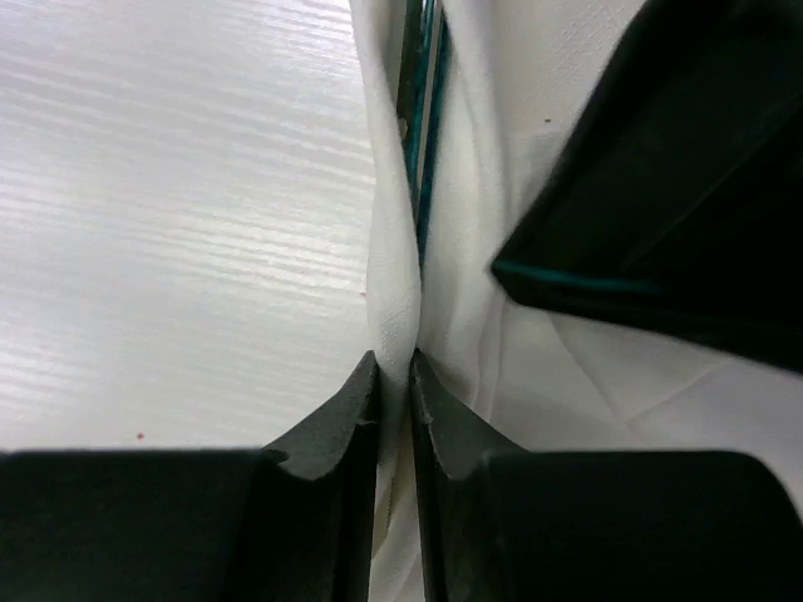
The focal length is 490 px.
Lining my fingers up with the plain white soft cloth napkin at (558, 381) takes a sideways move of 5.1 cm right.
